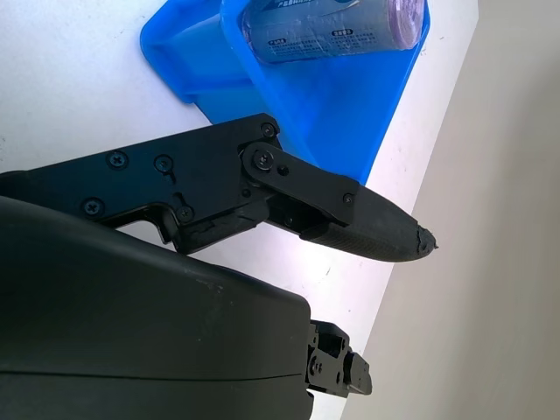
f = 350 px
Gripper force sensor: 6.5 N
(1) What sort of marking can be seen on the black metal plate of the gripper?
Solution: Round cross-head screws
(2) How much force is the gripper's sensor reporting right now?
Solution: The gripper force sensor is reporting 6.5 N.
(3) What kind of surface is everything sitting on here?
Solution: Things are resting on a plain white surface, like a tabletop.
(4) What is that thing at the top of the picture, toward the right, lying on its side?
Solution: It is a cylindrical container with printing on it, sitting in a blue plastic bin.
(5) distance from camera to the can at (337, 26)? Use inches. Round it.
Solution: around 8 inches
